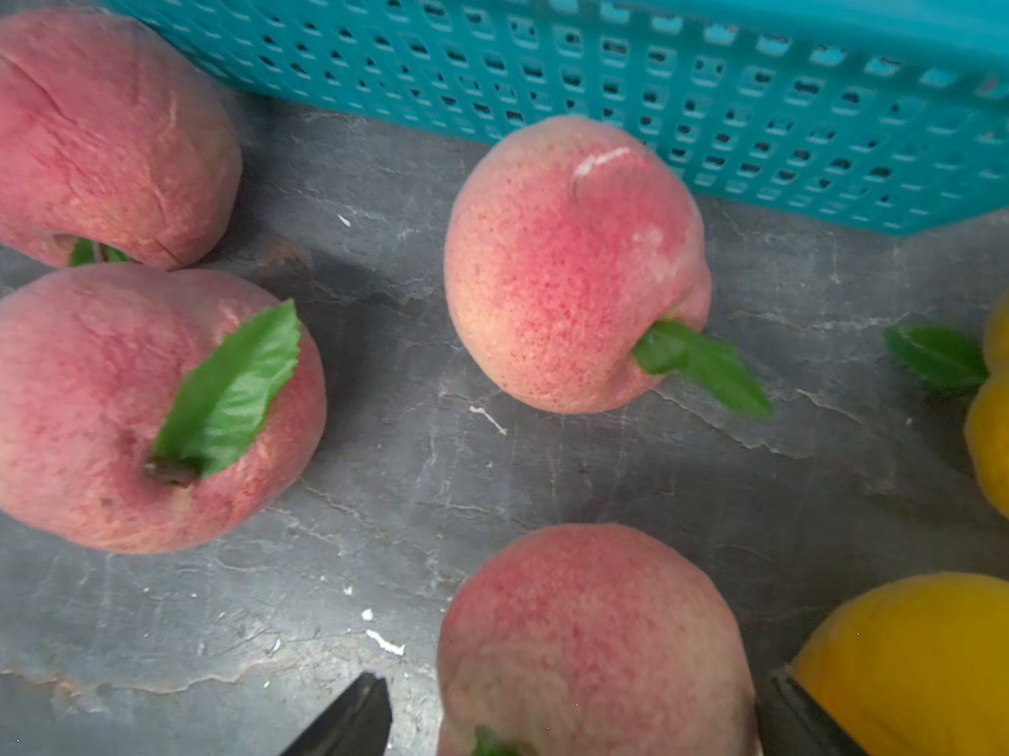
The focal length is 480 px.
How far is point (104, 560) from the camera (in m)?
0.160
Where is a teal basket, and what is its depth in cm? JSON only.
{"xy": [895, 94], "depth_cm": 10.0}
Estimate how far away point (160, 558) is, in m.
0.160
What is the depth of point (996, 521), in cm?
15.6
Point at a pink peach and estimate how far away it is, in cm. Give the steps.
Position in the image: (572, 260)
Opposite edges: (487, 374), (659, 159)
Apparent span = sqrt((659 - 487)**2 + (374 - 159)**2) = 275 px
Actual span ~ 6.3 cm
Depth = focal length * actual span / apparent span = 480 * 6.3 / 275 = 11.0 cm
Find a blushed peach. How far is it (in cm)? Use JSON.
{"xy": [84, 349], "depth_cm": 10.1}
